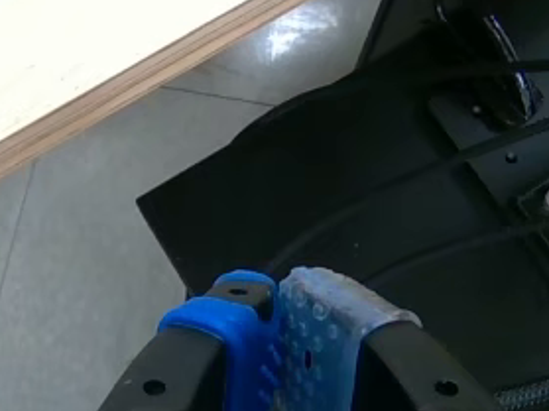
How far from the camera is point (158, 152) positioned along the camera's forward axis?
991 mm

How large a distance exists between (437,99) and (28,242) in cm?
65.9

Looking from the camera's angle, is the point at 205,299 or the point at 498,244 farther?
the point at 498,244

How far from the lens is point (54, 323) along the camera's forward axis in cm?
92.5

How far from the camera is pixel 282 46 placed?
3.403ft

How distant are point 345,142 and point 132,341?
0.568 metres

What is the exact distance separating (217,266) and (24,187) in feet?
2.070

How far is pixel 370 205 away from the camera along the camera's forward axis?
0.423 m

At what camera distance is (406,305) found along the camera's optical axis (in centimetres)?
40.6

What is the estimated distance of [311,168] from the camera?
429 mm

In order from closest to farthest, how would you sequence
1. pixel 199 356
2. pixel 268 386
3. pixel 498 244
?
pixel 199 356, pixel 268 386, pixel 498 244

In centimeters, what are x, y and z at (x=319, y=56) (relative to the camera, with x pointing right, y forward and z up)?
(5.7, 103.2, 19.2)

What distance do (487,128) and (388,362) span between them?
14.15 inches

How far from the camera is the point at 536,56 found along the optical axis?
1.465 ft

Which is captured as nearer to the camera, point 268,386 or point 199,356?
point 199,356

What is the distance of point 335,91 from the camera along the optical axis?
441 millimetres

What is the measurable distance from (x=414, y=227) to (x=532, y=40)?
128 millimetres

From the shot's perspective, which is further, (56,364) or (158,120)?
(158,120)

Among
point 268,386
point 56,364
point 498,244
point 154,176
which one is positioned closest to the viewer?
point 268,386

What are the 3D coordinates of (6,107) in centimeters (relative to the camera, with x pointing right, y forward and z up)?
(-6.3, 18.0, 2.3)

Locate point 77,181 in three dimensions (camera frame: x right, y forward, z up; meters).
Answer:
(-0.251, 0.976, 0.029)

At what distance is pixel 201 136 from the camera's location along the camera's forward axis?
0.998 metres
